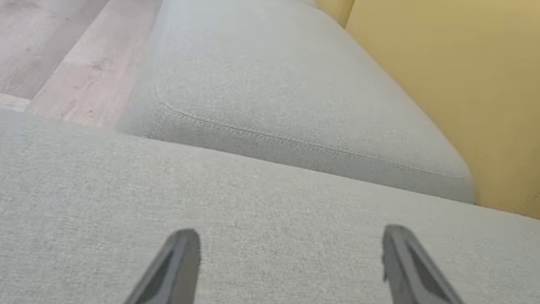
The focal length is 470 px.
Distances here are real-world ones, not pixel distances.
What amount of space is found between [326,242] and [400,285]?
28.4 centimetres

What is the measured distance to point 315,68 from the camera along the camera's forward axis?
34.25 inches

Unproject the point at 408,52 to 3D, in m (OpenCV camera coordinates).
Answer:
(0.348, -0.247, 1.182)

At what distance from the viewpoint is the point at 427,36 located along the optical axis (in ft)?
3.674

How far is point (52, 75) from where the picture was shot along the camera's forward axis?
4.581ft

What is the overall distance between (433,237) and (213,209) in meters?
0.211

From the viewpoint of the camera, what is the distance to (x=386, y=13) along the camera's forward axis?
4.470 ft

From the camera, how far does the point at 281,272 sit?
32.1 cm

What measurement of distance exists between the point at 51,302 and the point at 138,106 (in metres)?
0.458

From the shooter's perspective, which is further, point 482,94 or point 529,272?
point 482,94

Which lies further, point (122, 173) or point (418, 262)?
point (122, 173)

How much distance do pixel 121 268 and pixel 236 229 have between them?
0.096 meters

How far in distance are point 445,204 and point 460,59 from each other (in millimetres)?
549

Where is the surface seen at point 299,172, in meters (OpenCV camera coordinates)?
(0.032, 0.022, 0.498)

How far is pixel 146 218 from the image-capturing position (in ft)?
1.107

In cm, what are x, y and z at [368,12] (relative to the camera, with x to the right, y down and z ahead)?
(31.2, -43.6, 150.4)

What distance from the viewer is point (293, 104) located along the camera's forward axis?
27.97 inches

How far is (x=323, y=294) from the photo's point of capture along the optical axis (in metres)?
0.312

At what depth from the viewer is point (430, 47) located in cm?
108.9

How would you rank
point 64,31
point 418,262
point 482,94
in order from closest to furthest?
point 418,262 < point 482,94 < point 64,31

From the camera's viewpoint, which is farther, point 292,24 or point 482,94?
point 292,24

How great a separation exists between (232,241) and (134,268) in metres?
0.077

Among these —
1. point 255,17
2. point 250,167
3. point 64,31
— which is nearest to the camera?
point 250,167
